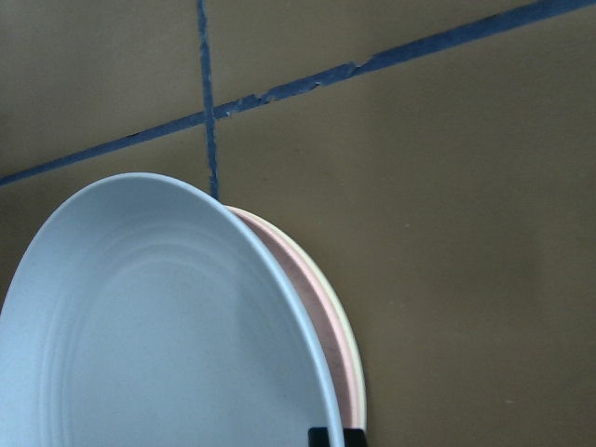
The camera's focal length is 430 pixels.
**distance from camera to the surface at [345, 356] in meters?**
About 0.237 m

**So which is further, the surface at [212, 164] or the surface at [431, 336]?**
The surface at [212, 164]

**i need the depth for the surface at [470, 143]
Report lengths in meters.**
About 0.224 m

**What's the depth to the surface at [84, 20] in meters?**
About 0.422 m

